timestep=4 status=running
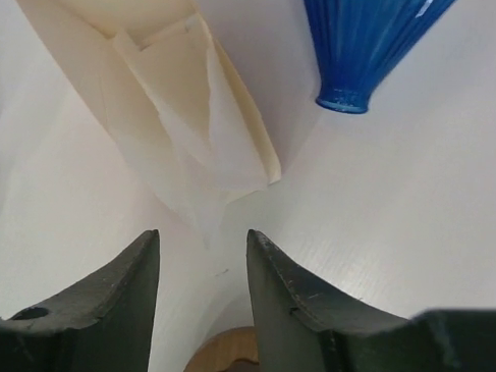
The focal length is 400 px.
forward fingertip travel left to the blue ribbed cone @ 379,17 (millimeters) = 127
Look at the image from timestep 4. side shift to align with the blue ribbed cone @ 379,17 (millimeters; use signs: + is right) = 96
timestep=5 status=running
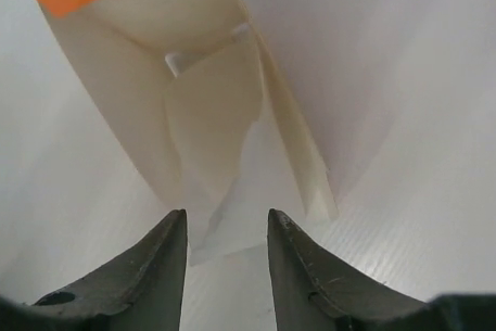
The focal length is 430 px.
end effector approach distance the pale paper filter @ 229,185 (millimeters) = 66
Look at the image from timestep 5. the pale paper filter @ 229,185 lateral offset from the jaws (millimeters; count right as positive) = 1
